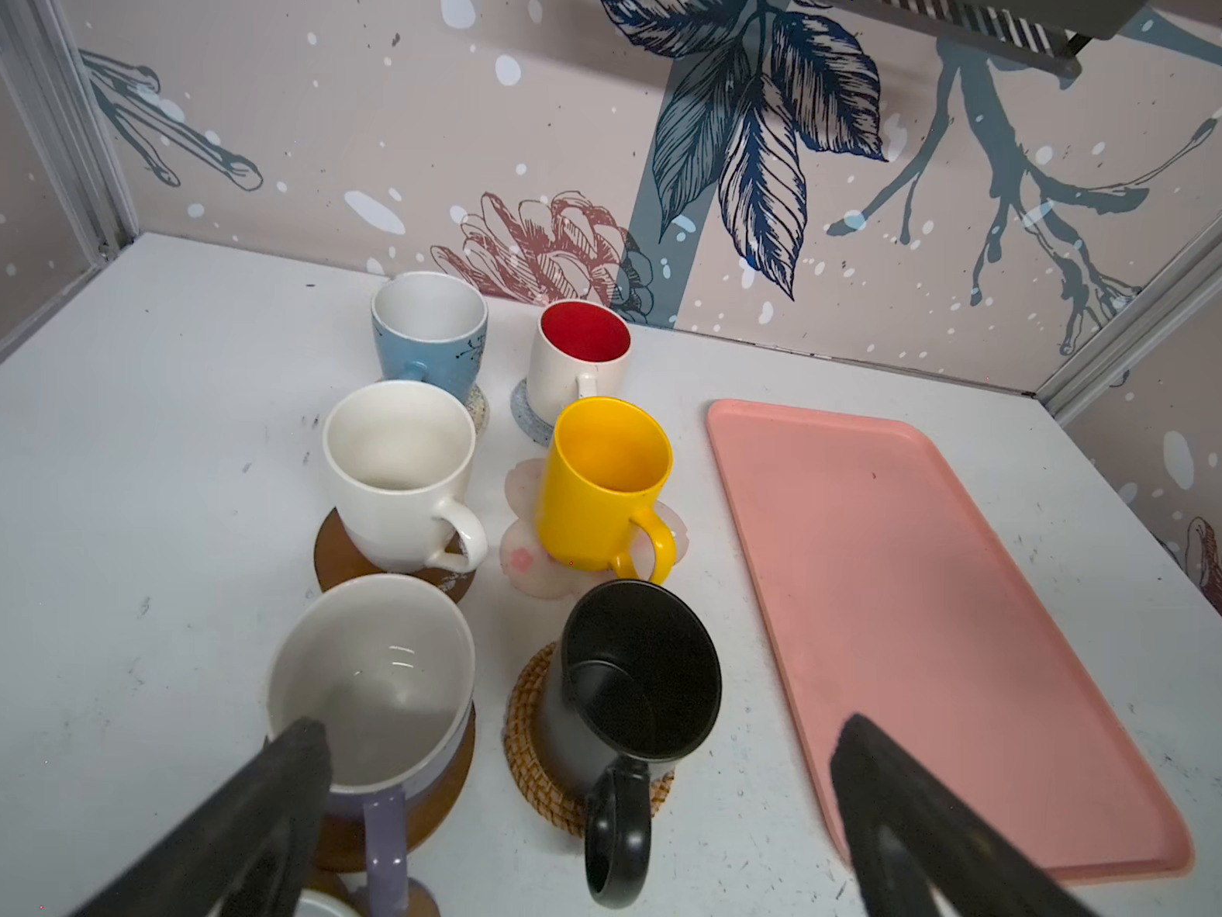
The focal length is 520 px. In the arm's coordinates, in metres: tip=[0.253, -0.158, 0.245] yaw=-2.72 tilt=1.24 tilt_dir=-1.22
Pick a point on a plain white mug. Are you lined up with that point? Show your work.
Plain white mug: pixel (396, 434)
Where the gripper would land if lowered straight down: (465, 898)
Gap right in the picture ~ -0.080 m
Gap up in the picture ~ 0.209 m
Picture right, in the arm's axes = (cos(yaw), sin(yaw)) = (cos(-2.72), sin(-2.72)) = (-0.912, -0.409)
Picture up, in the arm's axes = (-sin(yaw), cos(yaw)) = (0.409, -0.912)
Move = gap right * picture right + gap up * picture up = -0.080 * (-0.912, -0.409) + 0.209 * (0.409, -0.912) = (0.158, -0.158) m
Target = tip + move = (0.253, -0.158) + (0.158, -0.158) = (0.411, -0.316) m
Distance to move = sqrt(0.158**2 + (-0.158)**2) = 0.223 m
Lined up (within 0.02 m)? 0.223 >= 0.02, so no
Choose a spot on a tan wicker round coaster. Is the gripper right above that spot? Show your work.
Tan wicker round coaster: pixel (561, 808)
Where the gripper would land if lowered straight down: (465, 898)
Gap right in the picture ~ 0.047 m
Gap up in the picture ~ 0.036 m
Picture right, in the arm's axes = (cos(yaw), sin(yaw)) = (cos(-2.72), sin(-2.72)) = (-0.912, -0.409)
Picture up, in the arm's axes = (-sin(yaw), cos(yaw)) = (0.409, -0.912)
Move = gap right * picture right + gap up * picture up = 0.047 * (-0.912, -0.409) + 0.036 * (0.409, -0.912) = (-0.028, -0.052) m
Target = tip + move = (0.253, -0.158) + (-0.028, -0.052) = (0.225, -0.210) m
Distance to move = sqrt((-0.028)**2 + (-0.052)**2) = 0.059 m
Lined up (within 0.02 m)? 0.059 >= 0.02, so no
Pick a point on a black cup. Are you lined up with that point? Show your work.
Black cup: pixel (629, 708)
Where the gripper would land if lowered straight down: (465, 898)
Gap right in the picture ~ 0.087 m
Gap up in the picture ~ 0.086 m
Picture right, in the arm's axes = (cos(yaw), sin(yaw)) = (cos(-2.72), sin(-2.72)) = (-0.912, -0.409)
Picture up, in the arm's axes = (-sin(yaw), cos(yaw)) = (0.409, -0.912)
Move = gap right * picture right + gap up * picture up = 0.087 * (-0.912, -0.409) + 0.086 * (0.409, -0.912) = (-0.044, -0.114) m
Target = tip + move = (0.253, -0.158) + (-0.044, -0.114) = (0.209, -0.272) m
Distance to move = sqrt((-0.044)**2 + (-0.114)**2) = 0.122 m
Lined up (within 0.02 m)? 0.122 >= 0.02, so no
